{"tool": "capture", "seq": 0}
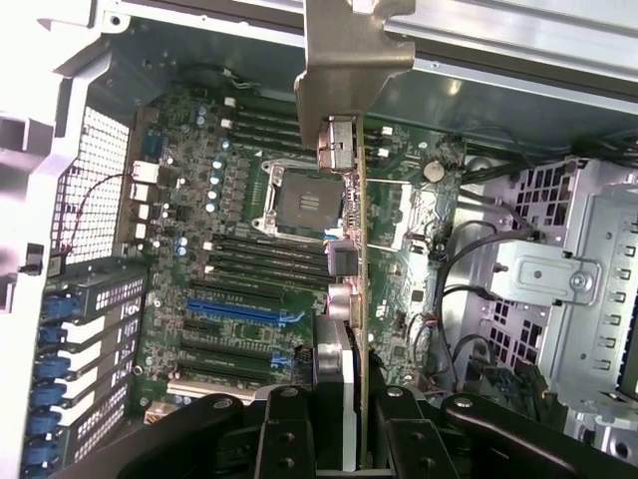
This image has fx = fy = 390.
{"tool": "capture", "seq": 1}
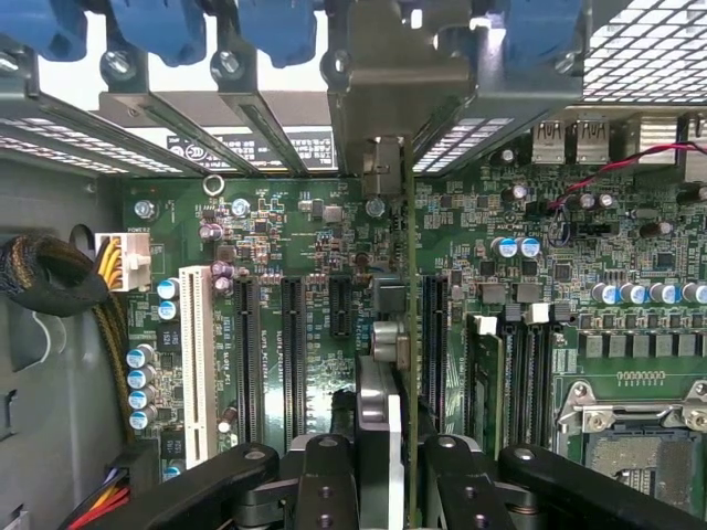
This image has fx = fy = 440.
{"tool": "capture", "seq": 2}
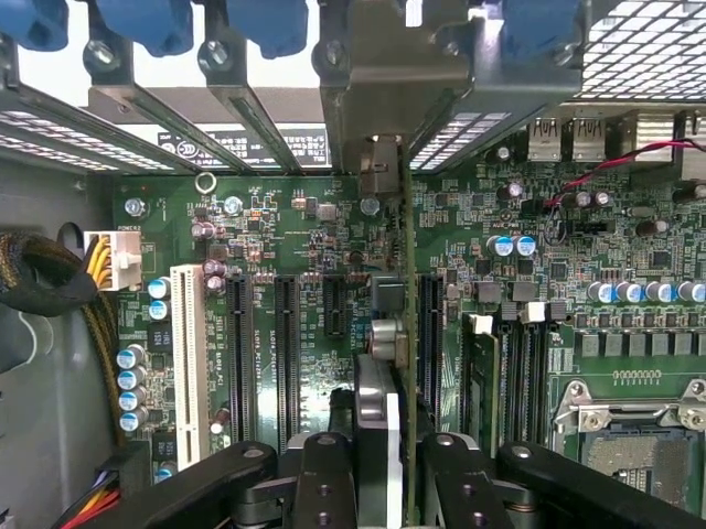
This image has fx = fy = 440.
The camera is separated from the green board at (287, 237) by 19 cm.
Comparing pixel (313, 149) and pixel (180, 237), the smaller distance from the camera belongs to pixel (313, 149).
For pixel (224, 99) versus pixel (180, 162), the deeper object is pixel (180, 162).
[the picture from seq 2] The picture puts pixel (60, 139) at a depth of 12 cm.
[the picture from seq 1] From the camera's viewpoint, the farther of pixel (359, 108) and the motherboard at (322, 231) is the motherboard at (322, 231).
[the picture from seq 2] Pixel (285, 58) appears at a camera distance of 8 cm.
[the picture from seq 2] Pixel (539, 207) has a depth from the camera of 17 cm.
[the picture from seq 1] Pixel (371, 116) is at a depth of 10 cm.
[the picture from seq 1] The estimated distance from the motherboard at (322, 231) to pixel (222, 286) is 5 cm.
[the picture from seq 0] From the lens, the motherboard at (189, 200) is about 38 cm away.
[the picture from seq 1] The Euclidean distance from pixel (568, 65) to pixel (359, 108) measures 4 cm.
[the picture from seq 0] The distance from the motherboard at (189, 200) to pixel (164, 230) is 4 cm.
